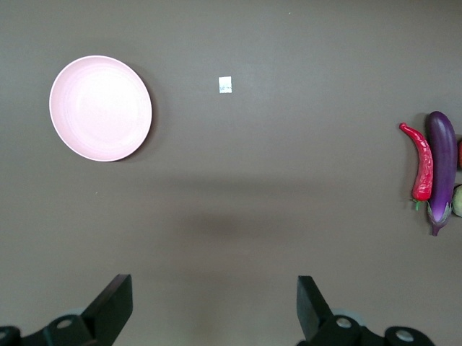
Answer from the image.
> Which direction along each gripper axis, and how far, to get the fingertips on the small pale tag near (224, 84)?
left by 0.3 inches, up by 8.1 inches, forward by 15.7 inches
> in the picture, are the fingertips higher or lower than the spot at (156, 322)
higher
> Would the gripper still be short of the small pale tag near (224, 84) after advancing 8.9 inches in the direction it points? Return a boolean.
true
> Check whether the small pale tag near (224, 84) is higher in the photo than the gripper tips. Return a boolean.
true
